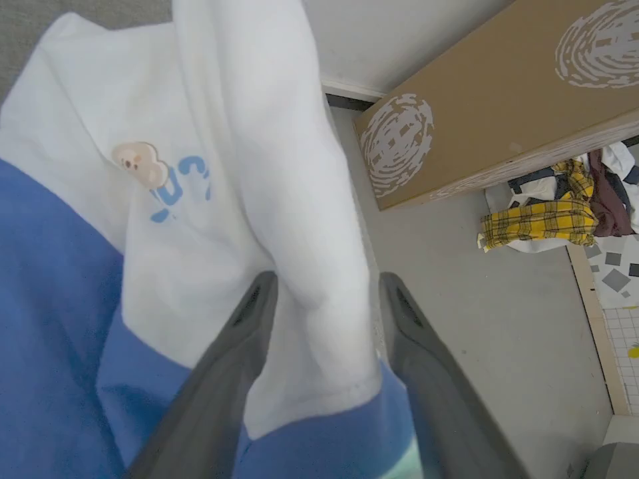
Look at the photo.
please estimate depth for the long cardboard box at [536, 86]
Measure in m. approximately 0.511 m
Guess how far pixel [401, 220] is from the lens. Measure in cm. approximately 88.8 cm
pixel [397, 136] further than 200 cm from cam no
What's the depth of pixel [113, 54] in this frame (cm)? approximately 13.0 cm
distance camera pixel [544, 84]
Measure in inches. approximately 19.7 in
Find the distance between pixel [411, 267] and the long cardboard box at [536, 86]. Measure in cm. approximately 49.7 cm
